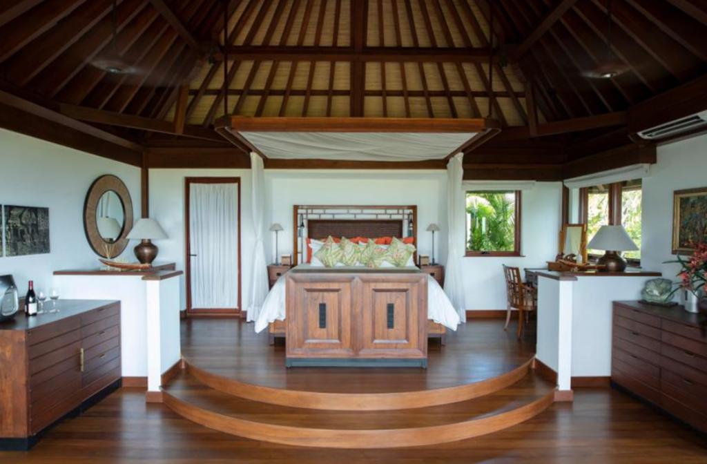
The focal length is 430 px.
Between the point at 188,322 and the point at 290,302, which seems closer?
the point at 290,302

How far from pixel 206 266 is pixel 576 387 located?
5.28 meters

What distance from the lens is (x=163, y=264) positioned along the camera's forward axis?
6527mm

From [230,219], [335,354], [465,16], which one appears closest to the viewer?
[335,354]

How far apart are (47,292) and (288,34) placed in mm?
3986

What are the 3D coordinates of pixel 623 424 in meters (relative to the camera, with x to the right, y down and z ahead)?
(2.27, 1.62, 3.62)

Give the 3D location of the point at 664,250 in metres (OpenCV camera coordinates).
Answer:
(3.29, 0.19, 4.55)

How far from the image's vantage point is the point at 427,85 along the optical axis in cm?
619

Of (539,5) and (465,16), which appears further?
(465,16)

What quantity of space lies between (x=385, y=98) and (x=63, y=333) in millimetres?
4780

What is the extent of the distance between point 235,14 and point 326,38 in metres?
1.16

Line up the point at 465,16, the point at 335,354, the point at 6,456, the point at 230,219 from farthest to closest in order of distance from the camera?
the point at 230,219 > the point at 465,16 > the point at 335,354 > the point at 6,456

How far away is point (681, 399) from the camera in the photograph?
3572 millimetres

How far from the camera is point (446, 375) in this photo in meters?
4.03

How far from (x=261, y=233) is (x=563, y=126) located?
4031 mm

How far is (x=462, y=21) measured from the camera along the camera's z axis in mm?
5391

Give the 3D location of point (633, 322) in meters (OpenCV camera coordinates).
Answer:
(2.68, 0.87, 4.12)

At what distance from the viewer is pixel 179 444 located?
327 centimetres

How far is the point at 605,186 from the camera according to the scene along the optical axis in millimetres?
5969

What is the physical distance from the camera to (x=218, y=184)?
6719 mm

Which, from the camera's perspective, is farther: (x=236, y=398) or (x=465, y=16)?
(x=465, y=16)

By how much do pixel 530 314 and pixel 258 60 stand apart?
5.60 m

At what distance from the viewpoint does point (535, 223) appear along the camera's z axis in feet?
22.4
